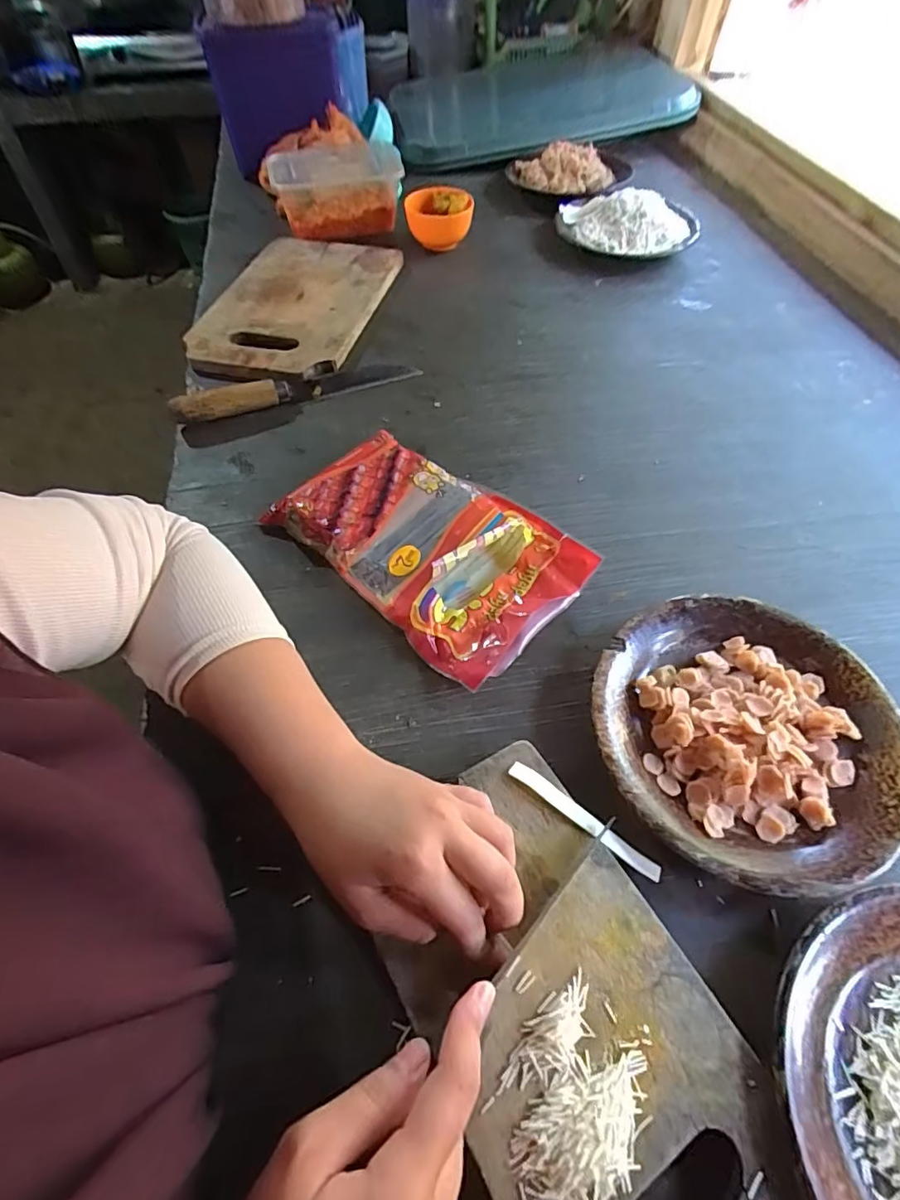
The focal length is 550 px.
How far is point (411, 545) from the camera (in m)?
0.409
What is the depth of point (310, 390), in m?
0.531
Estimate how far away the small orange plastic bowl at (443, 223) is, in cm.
71.8
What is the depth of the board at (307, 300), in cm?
64.0
